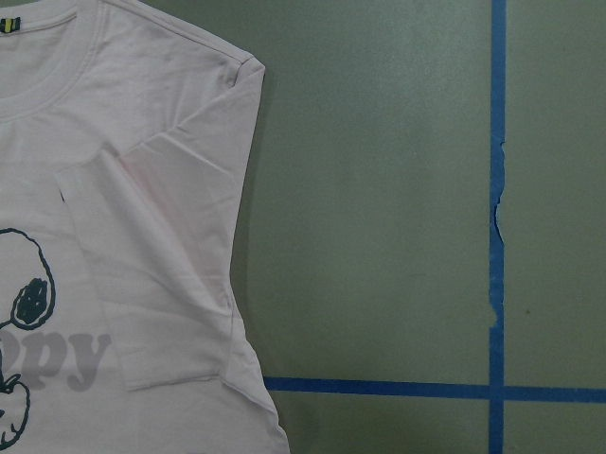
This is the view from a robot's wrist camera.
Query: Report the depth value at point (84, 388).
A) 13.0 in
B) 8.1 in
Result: A
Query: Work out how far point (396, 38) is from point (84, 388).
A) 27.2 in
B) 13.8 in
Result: B
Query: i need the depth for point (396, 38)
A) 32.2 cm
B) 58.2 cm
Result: A
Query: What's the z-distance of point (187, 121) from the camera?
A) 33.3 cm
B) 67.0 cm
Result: A
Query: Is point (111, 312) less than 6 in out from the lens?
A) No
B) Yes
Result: A
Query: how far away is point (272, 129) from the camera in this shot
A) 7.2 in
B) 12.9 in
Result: B
